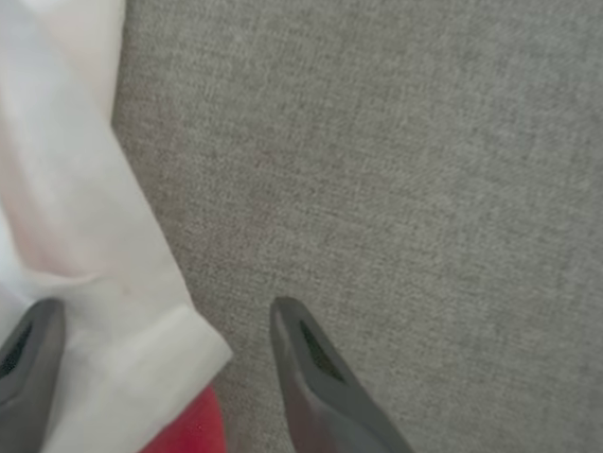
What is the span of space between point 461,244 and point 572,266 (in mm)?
22

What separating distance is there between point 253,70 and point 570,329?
8.5cm

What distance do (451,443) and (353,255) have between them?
0.04m

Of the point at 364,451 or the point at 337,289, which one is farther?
the point at 337,289

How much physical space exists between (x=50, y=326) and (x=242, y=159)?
5.5 centimetres

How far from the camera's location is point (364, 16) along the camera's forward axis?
12.0 cm

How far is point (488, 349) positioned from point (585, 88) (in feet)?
0.19

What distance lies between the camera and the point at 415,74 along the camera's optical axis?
0.391 feet

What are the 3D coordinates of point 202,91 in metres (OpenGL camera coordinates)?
(-0.022, 0.030, -0.117)

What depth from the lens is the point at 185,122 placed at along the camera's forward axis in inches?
4.56

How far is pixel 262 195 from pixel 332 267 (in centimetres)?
2.2

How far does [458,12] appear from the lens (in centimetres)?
12.1

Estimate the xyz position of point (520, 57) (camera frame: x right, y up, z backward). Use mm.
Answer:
(44, 35, -121)

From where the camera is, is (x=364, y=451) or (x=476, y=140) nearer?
(x=364, y=451)

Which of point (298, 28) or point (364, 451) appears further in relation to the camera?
point (298, 28)

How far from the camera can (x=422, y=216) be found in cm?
11.7

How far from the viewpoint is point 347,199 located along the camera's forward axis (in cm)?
11.6

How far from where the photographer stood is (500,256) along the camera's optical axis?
0.385ft

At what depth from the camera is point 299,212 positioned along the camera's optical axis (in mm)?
115

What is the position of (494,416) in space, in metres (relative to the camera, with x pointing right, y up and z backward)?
(0.039, -0.039, -0.116)

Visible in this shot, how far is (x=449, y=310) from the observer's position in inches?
4.57
